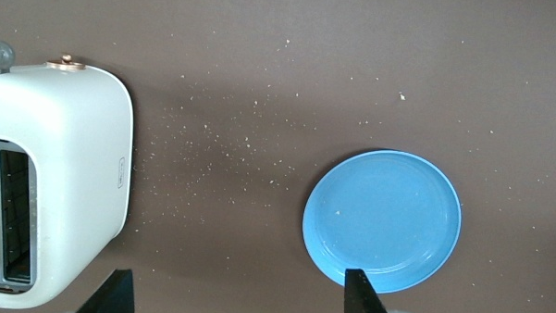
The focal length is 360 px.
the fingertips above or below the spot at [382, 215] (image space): Below
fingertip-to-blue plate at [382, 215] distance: 34.7 cm
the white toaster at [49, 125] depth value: 29.3 cm
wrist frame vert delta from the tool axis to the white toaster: 6.3 cm up
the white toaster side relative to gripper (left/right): Left
